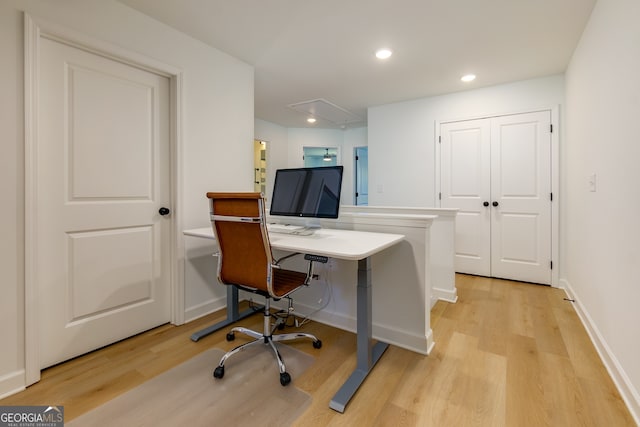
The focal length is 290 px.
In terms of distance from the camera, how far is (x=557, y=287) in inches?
127

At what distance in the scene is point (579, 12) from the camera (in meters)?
2.11

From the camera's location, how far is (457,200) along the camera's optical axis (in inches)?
150

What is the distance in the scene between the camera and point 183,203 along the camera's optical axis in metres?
2.35

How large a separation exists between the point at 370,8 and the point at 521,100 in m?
2.35

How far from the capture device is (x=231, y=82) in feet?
9.01

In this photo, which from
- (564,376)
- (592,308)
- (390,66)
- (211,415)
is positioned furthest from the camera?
(390,66)

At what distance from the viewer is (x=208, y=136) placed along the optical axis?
8.35ft

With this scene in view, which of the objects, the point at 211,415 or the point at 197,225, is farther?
the point at 197,225

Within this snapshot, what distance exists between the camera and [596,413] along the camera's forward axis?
136 centimetres

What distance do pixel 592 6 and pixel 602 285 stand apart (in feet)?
6.22

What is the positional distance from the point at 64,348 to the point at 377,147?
400cm

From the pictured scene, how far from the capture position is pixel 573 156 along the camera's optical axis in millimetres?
2766

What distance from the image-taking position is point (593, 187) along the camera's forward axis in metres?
2.07

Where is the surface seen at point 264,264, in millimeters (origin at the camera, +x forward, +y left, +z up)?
(1584, 298, -274)

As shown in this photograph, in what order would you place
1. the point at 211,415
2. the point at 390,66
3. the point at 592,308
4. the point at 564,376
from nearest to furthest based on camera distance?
the point at 211,415 → the point at 564,376 → the point at 592,308 → the point at 390,66

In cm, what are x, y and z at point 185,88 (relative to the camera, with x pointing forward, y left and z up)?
(235, 107, 100)

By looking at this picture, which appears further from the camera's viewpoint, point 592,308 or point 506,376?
point 592,308

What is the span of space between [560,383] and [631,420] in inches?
11.1

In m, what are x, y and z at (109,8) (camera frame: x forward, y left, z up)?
(1.91, 1.36, 1.33)

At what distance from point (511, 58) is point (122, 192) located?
356 centimetres

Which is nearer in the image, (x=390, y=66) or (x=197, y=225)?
(x=197, y=225)

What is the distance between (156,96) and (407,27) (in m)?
2.01
